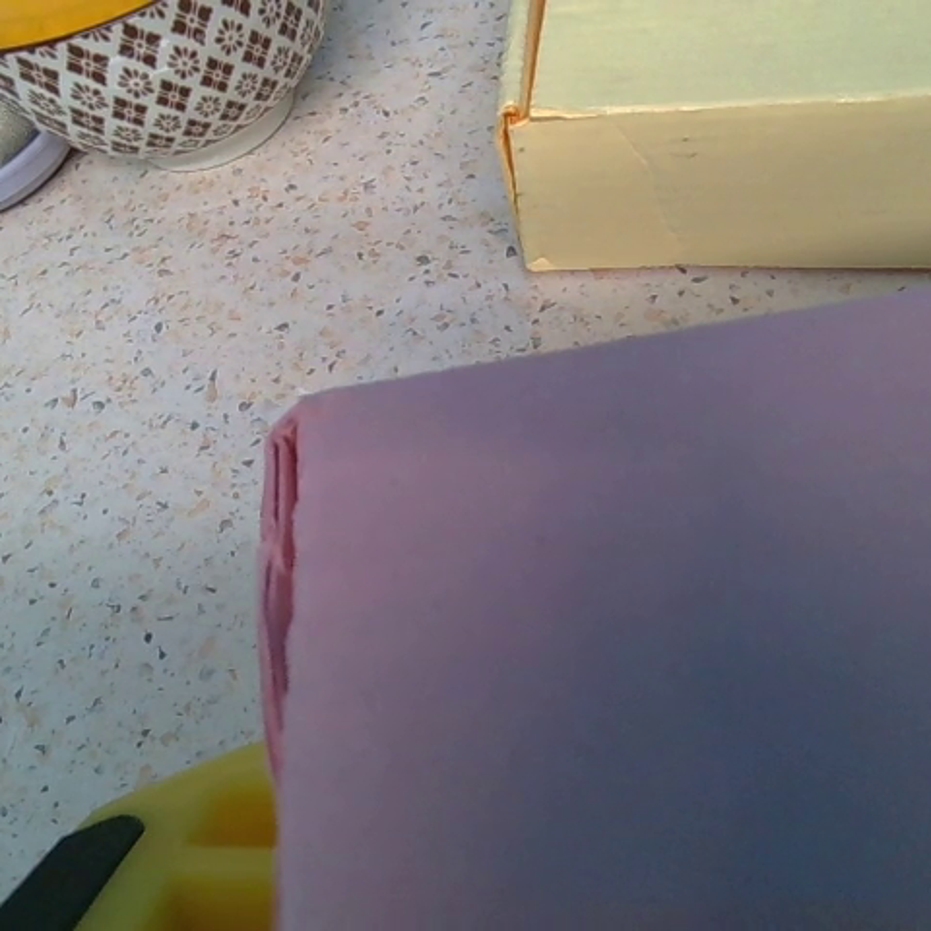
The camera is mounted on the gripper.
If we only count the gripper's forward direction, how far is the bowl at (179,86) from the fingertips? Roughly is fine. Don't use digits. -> Thirteen centimetres
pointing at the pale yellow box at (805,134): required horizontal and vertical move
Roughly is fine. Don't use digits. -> Right seven centimetres, then up six centimetres
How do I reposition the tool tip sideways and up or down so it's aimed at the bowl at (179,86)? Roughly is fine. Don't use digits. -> Left six centimetres, then up seven centimetres
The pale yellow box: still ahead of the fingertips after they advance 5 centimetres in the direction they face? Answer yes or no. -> Yes
